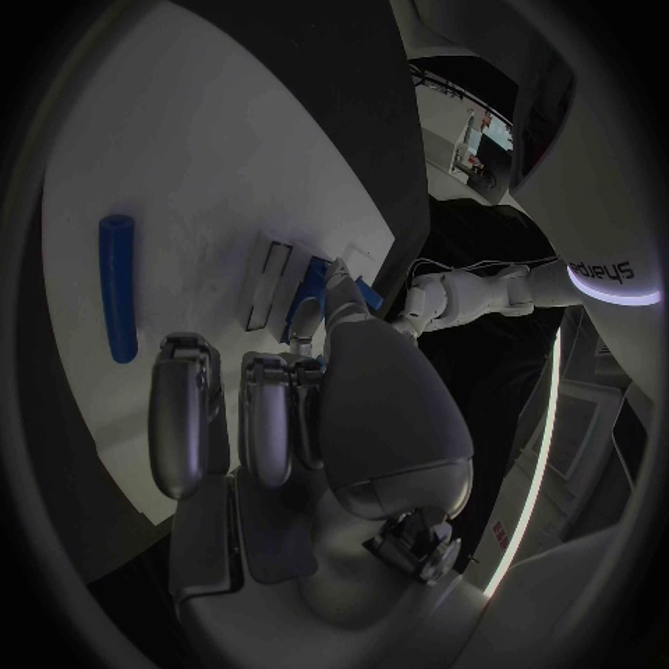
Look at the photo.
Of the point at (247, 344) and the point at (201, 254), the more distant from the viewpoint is the point at (247, 344).
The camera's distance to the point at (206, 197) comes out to 68 millimeters.
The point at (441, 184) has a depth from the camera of 1201 millimeters.
